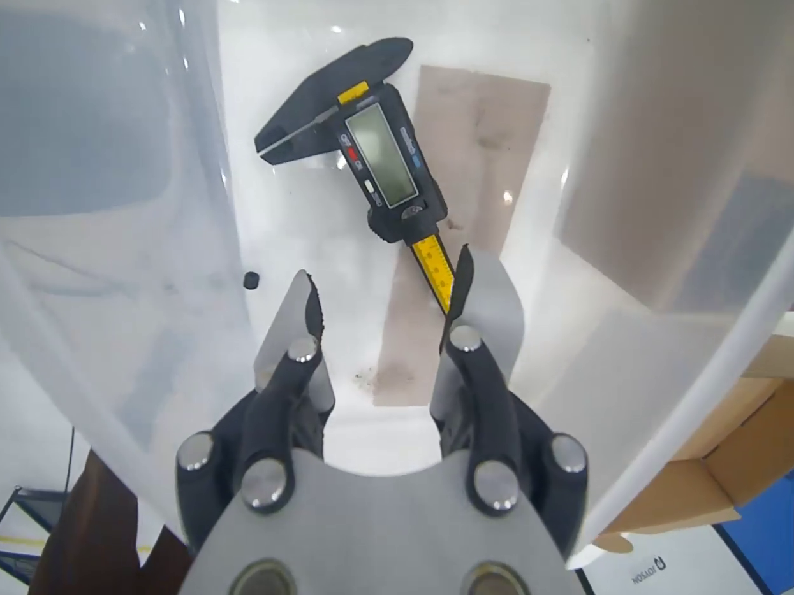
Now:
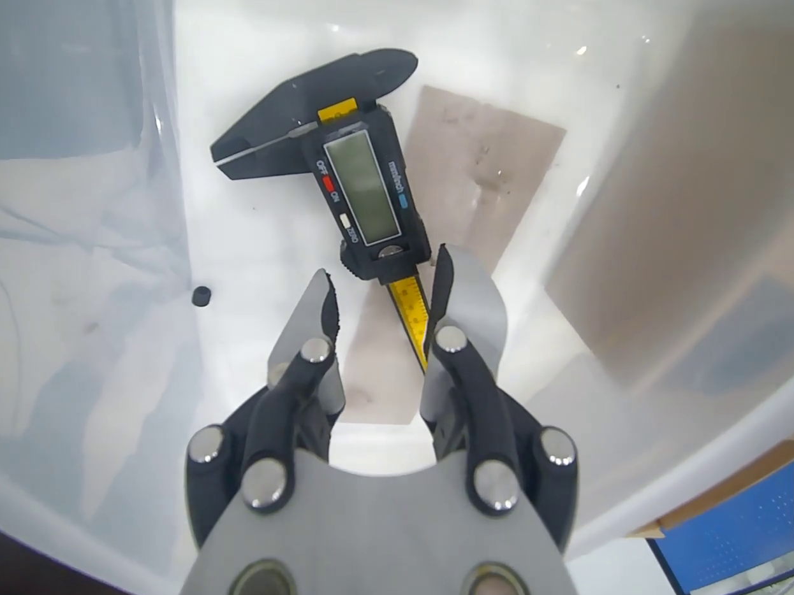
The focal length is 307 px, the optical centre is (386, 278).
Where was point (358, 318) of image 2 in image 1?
[391, 285]
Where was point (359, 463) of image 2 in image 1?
[407, 453]
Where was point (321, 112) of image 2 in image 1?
[340, 96]
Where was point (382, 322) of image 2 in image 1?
[414, 288]
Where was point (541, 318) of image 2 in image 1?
[563, 272]
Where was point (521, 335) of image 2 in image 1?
[547, 292]
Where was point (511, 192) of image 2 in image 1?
[512, 148]
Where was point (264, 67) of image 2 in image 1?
[291, 69]
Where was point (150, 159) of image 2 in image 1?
[204, 159]
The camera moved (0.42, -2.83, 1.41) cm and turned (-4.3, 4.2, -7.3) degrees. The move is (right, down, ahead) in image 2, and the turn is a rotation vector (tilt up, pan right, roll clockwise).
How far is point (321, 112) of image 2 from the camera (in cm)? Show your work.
Same point in image 1: (340, 96)
Lens distortion: small
With the camera's turn undone = (340, 96) rotated by (4.3, -4.2, 7.3) degrees = (340, 55)
Shift in y = 55 - 112 = -57 px
Pixels from centre = 55 - 278 = -223 px
Depth = (focal length · move down - pixels from centre · move ahead) / shift = (307 · (-2.83) - (-223) · 1.41) / (-57) = (-868.81 - (-314.43)) / (-57) = -554.38 / (-57) = 9.7 cm
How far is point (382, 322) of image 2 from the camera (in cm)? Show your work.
Same point in image 1: (414, 288)
Lens distortion: small
With the camera's turn undone = (414, 288) rotated by (4.3, -4.2, 7.3) degrees = (391, 267)
Shift in y = 267 - 322 = -55 px
Pixels from centre = 267 - 278 = -11 px
Depth = (focal length · move down - pixels from centre · move ahead) / shift = (307 · (-2.83) - (-11) · 1.41) / (-55) = (-868.81 - (-15.51)) / (-55) = -853.3 / (-55) = 15.5 cm
